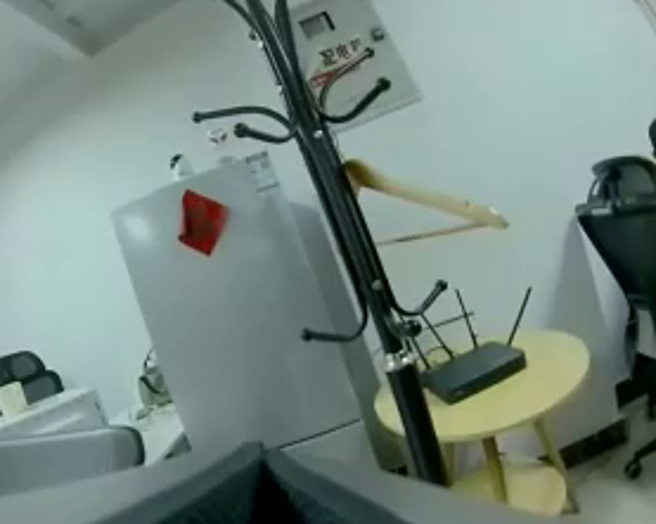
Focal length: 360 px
please estimate depth for the rack at <332, 202>
I need it in inches.
About 21.4 in.
Range to pixel <188, 311>? I need it in inches.
38.2 in.
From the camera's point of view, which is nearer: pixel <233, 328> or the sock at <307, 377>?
I can't spot any sock.
From the viewpoint of this shot, is pixel <427, 62> under 100 in away? Write 1 for yes and 0 for no.
1
